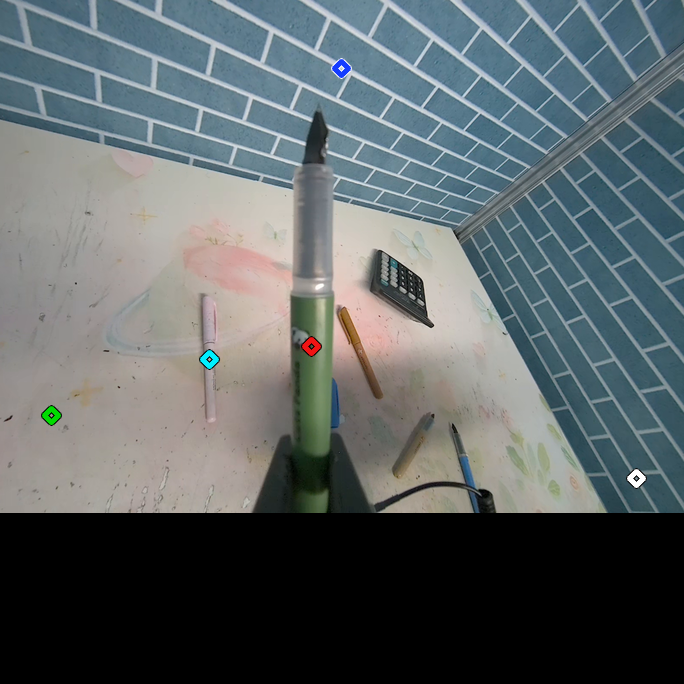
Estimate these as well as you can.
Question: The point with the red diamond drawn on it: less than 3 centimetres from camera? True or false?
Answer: false

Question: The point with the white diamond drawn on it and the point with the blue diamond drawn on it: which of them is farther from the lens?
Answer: the point with the white diamond drawn on it

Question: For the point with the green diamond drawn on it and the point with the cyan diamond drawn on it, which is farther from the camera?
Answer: the point with the cyan diamond drawn on it

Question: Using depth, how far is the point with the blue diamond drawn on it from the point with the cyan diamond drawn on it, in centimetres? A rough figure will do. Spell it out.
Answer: forty-one centimetres

